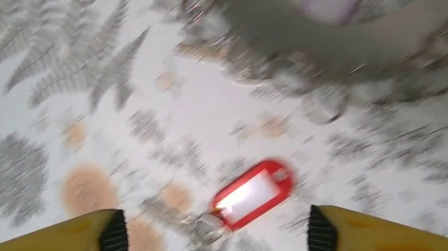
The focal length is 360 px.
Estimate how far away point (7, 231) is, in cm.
24.3
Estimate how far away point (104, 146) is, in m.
0.213
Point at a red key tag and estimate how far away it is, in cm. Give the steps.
Location: (264, 186)
Endpoints: (241, 176), (266, 211)
Apparent span = √((266 − 241)² + (211 − 176)²) = 43 px
True span ≈ 2.2 cm
Depth = focal length × true span / apparent span = 360 × 2.2 / 43 = 18.4 cm
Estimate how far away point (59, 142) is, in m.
0.223
